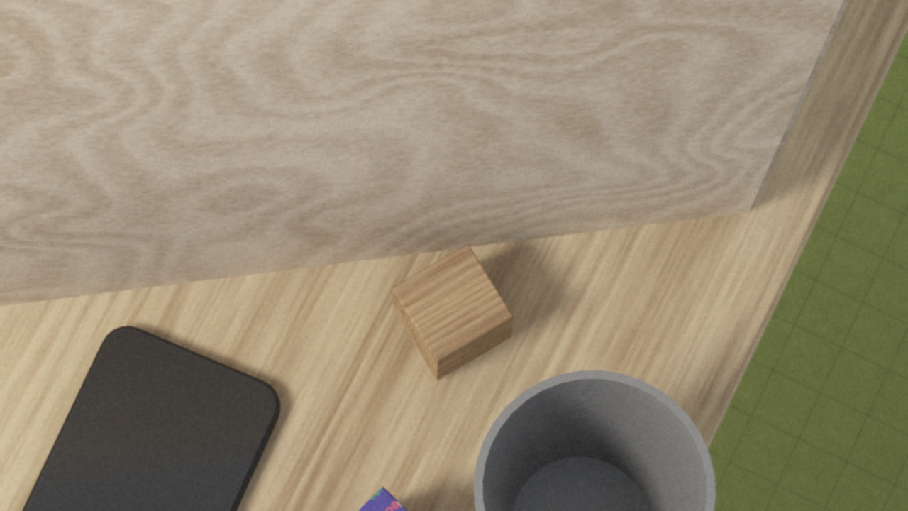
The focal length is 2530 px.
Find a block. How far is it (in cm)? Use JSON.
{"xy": [452, 311], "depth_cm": 91.8}
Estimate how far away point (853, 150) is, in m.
1.705
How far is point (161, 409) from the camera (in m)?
0.931
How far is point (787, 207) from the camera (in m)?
0.963
